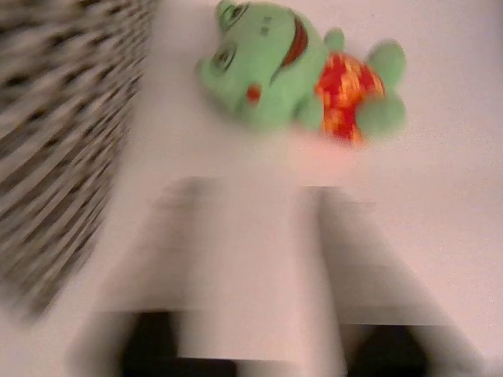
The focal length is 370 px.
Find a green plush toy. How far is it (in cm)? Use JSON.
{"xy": [282, 77], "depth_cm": 29.6}
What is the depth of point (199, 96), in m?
0.35
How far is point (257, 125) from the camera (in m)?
0.32
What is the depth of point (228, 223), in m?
0.30
